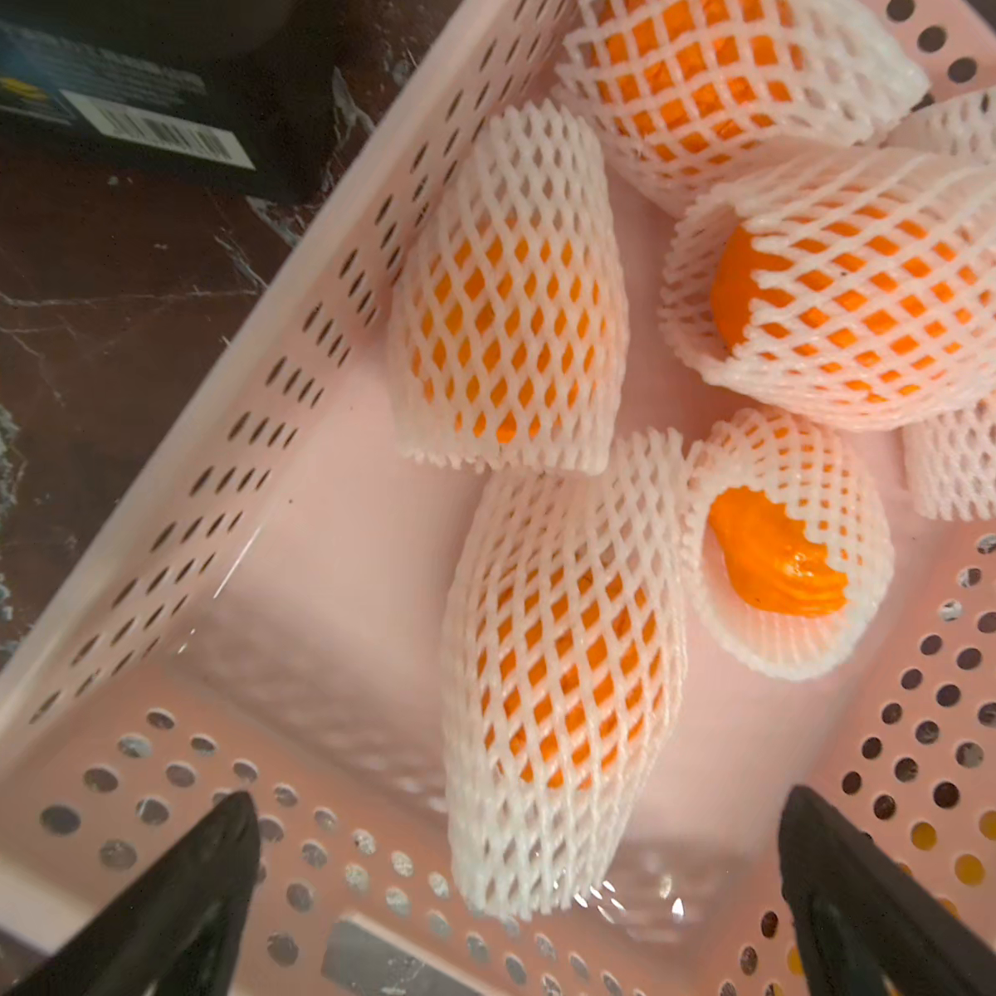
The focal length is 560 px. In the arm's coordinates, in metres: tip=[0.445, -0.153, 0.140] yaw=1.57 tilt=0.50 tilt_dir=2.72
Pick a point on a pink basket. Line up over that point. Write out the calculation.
Pink basket: at (229, 651)
Where the gripper would land: (469, 682)
Error right in the image ≈ -0.077 m
Error up in the image ≈ -0.001 m
Image right, in the arm's axes = (cos(yaw), sin(yaw)) = (cos(1.57), sin(1.57)) = (0.001, 1.000)
Image up, in the arm's axes = (-sin(yaw), cos(yaw)) = (-1.000, 0.001)
Move = error right · image right + error up · image up = -0.077 · (0.001, 1.000) + (-0.001) · (-1.000, 0.001) = (0.001, -0.077) m
Goal = tip + move = (0.445, -0.153) + (0.001, -0.077) = (0.446, -0.230) m
Distance to move = √(0.001² + (-0.077)²) = 0.077 m
Lined up to begin with (within 0.02 m)? 0.077 ≥ 0.02, so no
